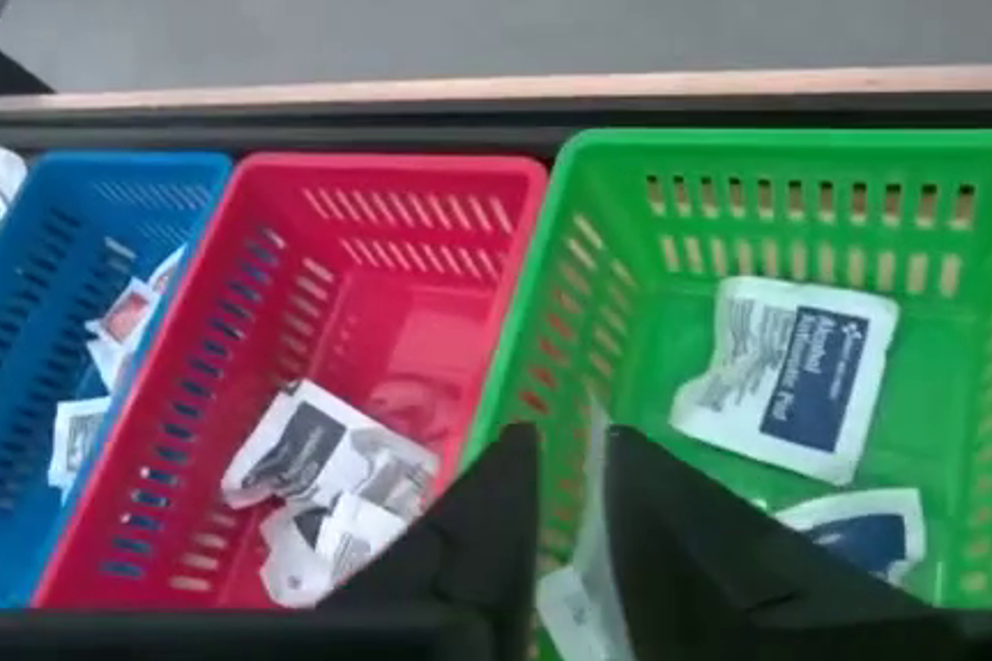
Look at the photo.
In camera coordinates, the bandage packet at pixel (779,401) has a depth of 7.7 in.
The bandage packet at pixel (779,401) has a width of 1.6 in.
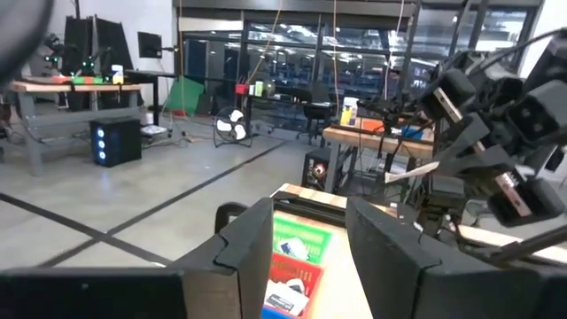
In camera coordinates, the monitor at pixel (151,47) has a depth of 149.5 in.
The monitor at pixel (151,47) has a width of 12.1 in.
